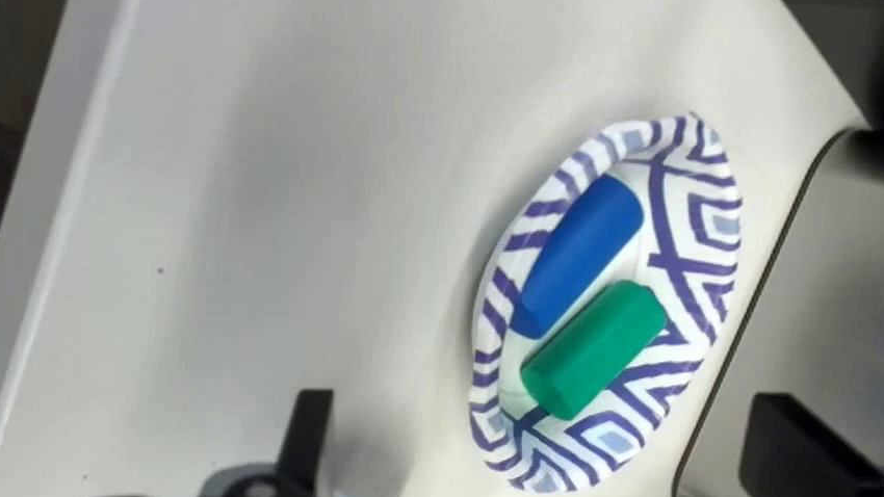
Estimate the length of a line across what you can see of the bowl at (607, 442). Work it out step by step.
Actual size ≈ 17.0 cm
Edge pixels: (484, 461), (721, 141)
Size in the image = √((721 − 484)² + (461 − 141)²) = 398 px
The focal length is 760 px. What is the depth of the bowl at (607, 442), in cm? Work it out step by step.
Depth = focal length × actual size ÷ size in the image = 760 × 17.0 ÷ 398 = 32.5 cm
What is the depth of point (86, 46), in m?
0.18
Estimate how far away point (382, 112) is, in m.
0.23
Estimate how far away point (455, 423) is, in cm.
30.7
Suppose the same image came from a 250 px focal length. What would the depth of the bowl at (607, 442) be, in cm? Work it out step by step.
Depth = focal length × actual size ÷ size in the image = 250 × 17.0 ÷ 398 = 10.7 cm
